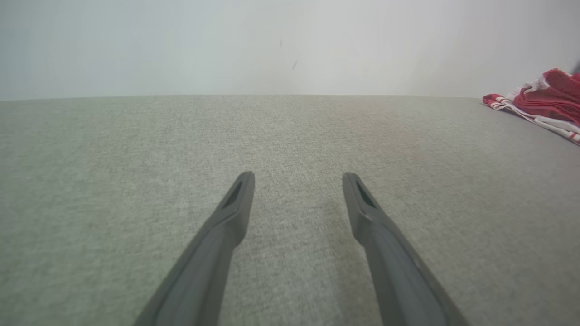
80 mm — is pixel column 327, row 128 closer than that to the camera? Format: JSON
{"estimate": false}
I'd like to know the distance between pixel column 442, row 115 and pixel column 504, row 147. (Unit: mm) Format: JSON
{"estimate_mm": 76}
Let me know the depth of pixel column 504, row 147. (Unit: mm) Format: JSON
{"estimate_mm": 214}
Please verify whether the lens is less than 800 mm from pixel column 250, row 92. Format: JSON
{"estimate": true}
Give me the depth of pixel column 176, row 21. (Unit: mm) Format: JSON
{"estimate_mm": 337}
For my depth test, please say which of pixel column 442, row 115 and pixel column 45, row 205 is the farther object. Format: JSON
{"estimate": "pixel column 442, row 115"}
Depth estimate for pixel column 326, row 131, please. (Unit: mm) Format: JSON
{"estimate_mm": 182}
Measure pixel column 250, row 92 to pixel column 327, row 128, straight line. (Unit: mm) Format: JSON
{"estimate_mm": 300}
